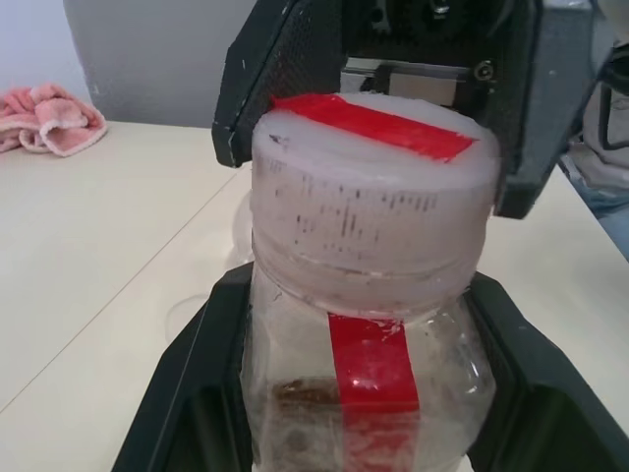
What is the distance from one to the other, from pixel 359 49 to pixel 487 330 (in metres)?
0.076

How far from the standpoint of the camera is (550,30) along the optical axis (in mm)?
63

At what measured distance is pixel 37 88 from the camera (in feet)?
1.781

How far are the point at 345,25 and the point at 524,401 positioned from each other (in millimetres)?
90

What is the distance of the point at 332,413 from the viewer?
0.060 metres

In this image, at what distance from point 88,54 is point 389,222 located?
805 mm

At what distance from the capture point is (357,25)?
0.319 feet

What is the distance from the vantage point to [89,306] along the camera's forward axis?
284 millimetres

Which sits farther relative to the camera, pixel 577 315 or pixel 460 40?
pixel 577 315

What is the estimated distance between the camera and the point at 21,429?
208 mm

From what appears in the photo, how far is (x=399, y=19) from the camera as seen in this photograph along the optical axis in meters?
0.095

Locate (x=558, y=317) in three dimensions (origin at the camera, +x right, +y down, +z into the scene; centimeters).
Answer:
(16.9, 5.4, 26.5)

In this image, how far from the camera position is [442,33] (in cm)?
9.6

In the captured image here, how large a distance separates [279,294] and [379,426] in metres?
0.026

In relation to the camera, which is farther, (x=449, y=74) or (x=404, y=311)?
(x=449, y=74)

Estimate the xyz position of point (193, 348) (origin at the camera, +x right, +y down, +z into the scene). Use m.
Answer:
(-0.020, 0.018, 0.064)

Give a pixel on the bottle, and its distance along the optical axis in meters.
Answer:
[369,393], 0.059 meters

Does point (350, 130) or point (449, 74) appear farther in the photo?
point (449, 74)
